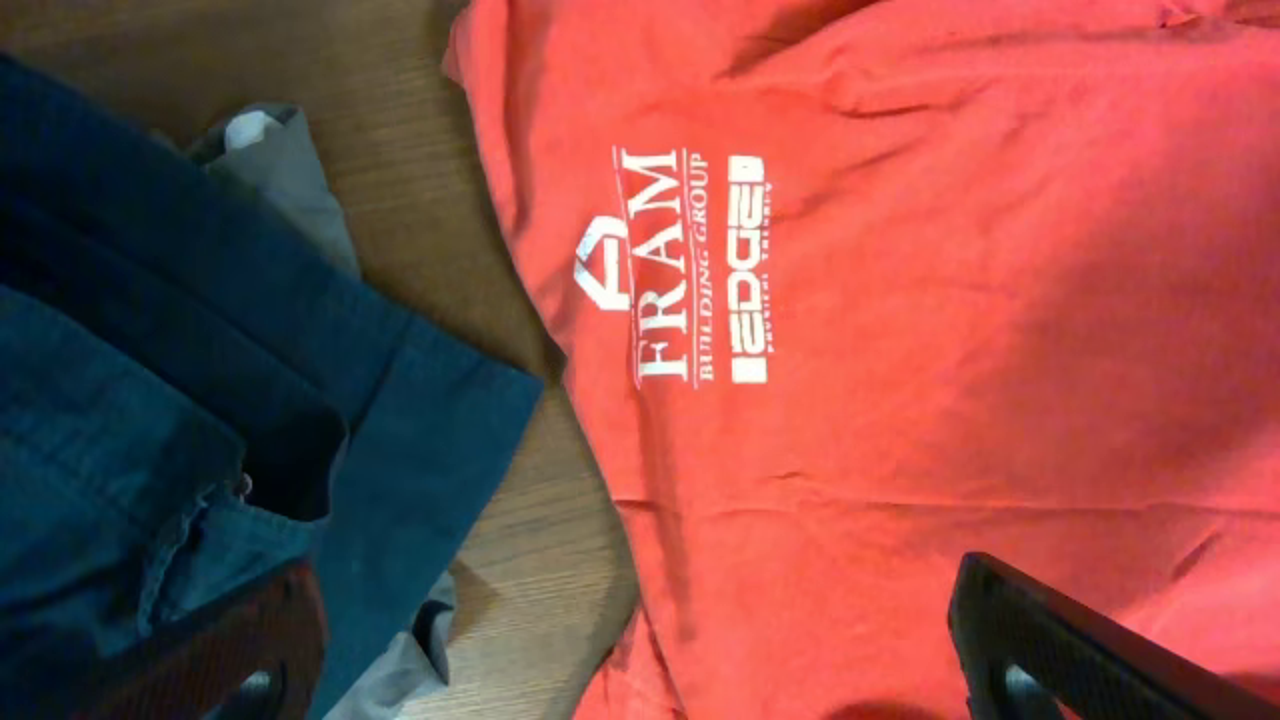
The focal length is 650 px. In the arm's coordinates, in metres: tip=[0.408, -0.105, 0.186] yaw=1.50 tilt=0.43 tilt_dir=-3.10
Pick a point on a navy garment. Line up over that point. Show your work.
Navy garment: at (371, 413)
Going straight down, the gripper lands at: (660, 427)
Offset right in the image: about -0.110 m
Offset up in the image: about 0.009 m
Image right, in the arm's axes = (cos(yaw), sin(yaw)) = (cos(1.50), sin(1.50)) = (0.071, 0.997)
Image up, in the arm's axes = (-sin(yaw), cos(yaw)) = (-0.997, 0.071)
Move = offset right * image right + offset up * image up = -0.110 * (0.071, 0.997) + 0.009 * (-0.997, 0.071) = (-0.017, -0.109) m
New position = tip + move = (0.408, -0.105) + (-0.017, -0.109) = (0.391, -0.214) m
Distance to move = sqrt((-0.017)^2 + (-0.109)^2) = 0.110 m
Lined up to begin with (within 0.02 m)? 0.110 >= 0.02, so no
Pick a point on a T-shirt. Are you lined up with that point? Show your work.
T-shirt: at (891, 221)
Going straight down, the gripper lands at: (660, 427)
Offset right in the image: about 0.099 m
Offset up in the image: about 0.092 m
Image right, in the arm's axes = (cos(yaw), sin(yaw)) = (cos(1.50), sin(1.50)) = (0.071, 0.997)
Image up, in the arm's axes = (-sin(yaw), cos(yaw)) = (-0.997, 0.071)
Move = offset right * image right + offset up * image up = 0.099 * (0.071, 0.997) + 0.092 * (-0.997, 0.071) = (-0.085, 0.105) m
New position = tip + move = (0.408, -0.105) + (-0.085, 0.105) = (0.323, 0.000) m
Distance to move = sqrt((-0.085)^2 + 0.105^2) = 0.135 m
Lined up (within 0.02 m)? 0.135 >= 0.02, so no
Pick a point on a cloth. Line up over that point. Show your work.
Cloth: at (255, 151)
Going straight down, the gripper lands at: (660, 427)
Offset right in the image: about -0.169 m
Offset up in the image: about 0.114 m
Image right, in the arm's axes = (cos(yaw), sin(yaw)) = (cos(1.50), sin(1.50)) = (0.071, 0.997)
Image up, in the arm's axes = (-sin(yaw), cos(yaw)) = (-0.997, 0.071)
Move = offset right * image right + offset up * image up = -0.169 * (0.071, 0.997) + 0.114 * (-0.997, 0.071) = (-0.126, -0.160) m
New position = tip + move = (0.408, -0.105) + (-0.126, -0.160) = (0.282, -0.265) m
Distance to move = sqrt((-0.126)^2 + (-0.160)^2) = 0.204 m
Lined up to begin with (within 0.02 m)? 0.204 >= 0.02, so no
